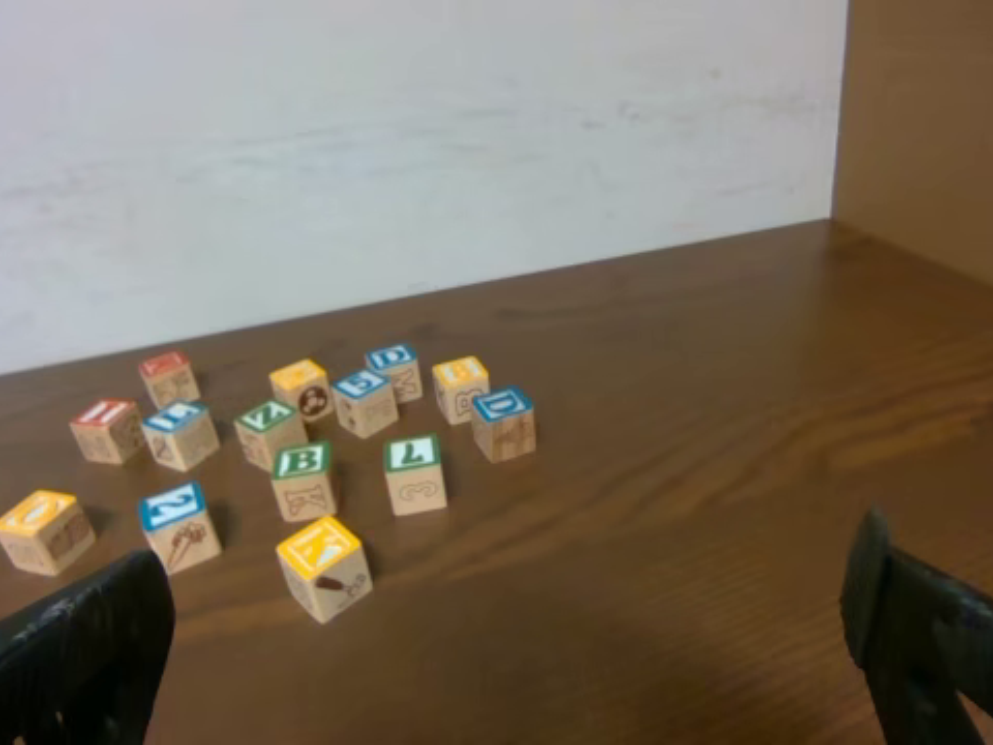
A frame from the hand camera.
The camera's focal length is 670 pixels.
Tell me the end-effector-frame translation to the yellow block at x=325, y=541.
82 mm to the left, then 130 mm down, then 177 mm forward
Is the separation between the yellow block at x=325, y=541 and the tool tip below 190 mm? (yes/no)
no
